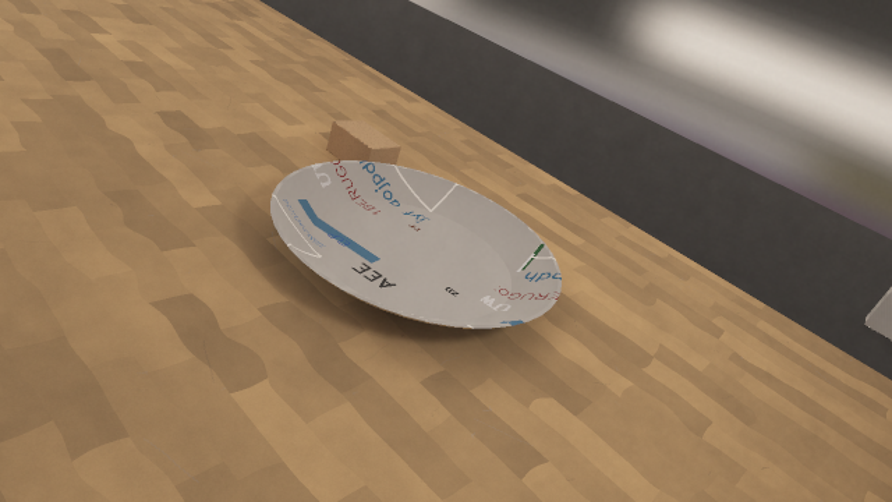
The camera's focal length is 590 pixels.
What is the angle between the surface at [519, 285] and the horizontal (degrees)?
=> approx. 31 degrees
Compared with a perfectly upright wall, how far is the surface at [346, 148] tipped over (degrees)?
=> approx. 0 degrees
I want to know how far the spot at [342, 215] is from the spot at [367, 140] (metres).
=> approx. 0.114 metres
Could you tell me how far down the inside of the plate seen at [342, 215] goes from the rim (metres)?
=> approx. 0.022 metres
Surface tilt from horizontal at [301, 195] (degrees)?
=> approx. 34 degrees
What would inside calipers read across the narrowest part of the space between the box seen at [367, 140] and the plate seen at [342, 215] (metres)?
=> approx. 0.013 metres
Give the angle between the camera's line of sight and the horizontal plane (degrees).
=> approx. 28 degrees
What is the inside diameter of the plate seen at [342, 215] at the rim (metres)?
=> approx. 0.233 metres
